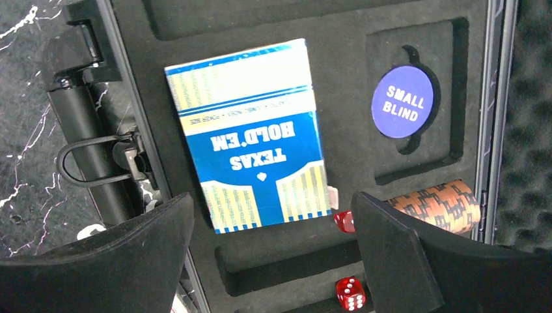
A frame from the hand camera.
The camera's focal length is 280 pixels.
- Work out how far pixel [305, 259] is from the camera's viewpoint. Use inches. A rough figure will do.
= 8
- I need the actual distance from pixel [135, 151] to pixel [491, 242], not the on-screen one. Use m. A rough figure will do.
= 0.26
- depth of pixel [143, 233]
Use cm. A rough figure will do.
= 9
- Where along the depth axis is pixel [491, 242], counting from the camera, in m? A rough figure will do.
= 0.21
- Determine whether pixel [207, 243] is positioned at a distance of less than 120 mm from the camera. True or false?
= false
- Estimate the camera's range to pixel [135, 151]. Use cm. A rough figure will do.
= 14
